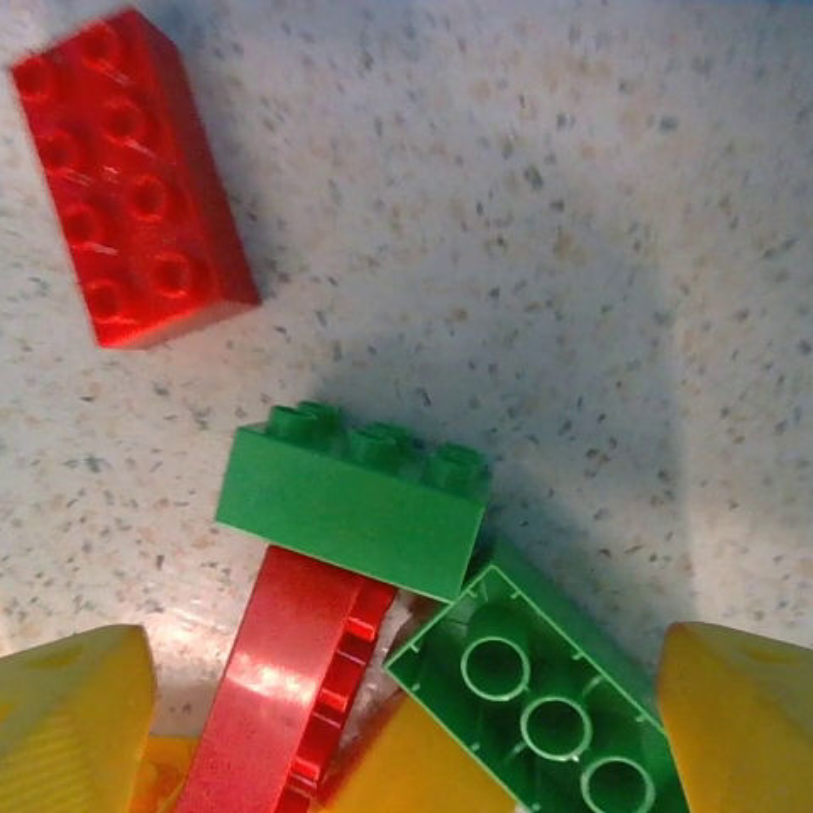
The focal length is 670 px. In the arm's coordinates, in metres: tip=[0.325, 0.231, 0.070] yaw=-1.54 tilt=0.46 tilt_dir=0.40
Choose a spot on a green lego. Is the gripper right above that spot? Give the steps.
Green lego: at (361, 500)
Going straight down, the gripper lands at: (430, 603)
Offset right in the picture ~ -0.011 m
Offset up in the picture ~ 0.018 m
Picture right, in the arm's axes = (cos(yaw), sin(yaw)) = (cos(-1.54), sin(-1.54)) = (0.031, -1.000)
Picture up, in the arm's axes = (-sin(yaw), cos(yaw)) = (1.000, 0.031)
Move = offset right * picture right + offset up * picture up = -0.011 * (0.031, -1.000) + 0.018 * (1.000, 0.031) = (0.018, 0.012) m
Target = tip + move = (0.325, 0.231) + (0.018, 0.012) = (0.343, 0.243) m
Distance to move = sqrt(0.018**2 + 0.012**2) = 0.022 m
Lined up (within 0.02 m)? 0.022 >= 0.02, so no
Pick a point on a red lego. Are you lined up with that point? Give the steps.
Red lego: at (143, 207)
Going straight down, the gripper lands at: (430, 603)
Offset right in the picture ~ -0.059 m
Offset up in the picture ~ 0.076 m
Picture right, in the arm's axes = (cos(yaw), sin(yaw)) = (cos(-1.54), sin(-1.54)) = (0.031, -1.000)
Picture up, in the arm's axes = (-sin(yaw), cos(yaw)) = (1.000, 0.031)
Move = offset right * picture right + offset up * picture up = -0.059 * (0.031, -1.000) + 0.076 * (1.000, 0.031) = (0.074, 0.061) m
Target = tip + move = (0.325, 0.231) + (0.074, 0.061) = (0.399, 0.292) m
Distance to move = sqrt(0.074**2 + 0.061**2) = 0.096 m
Lined up (within 0.02 m)? 0.096 >= 0.02, so no
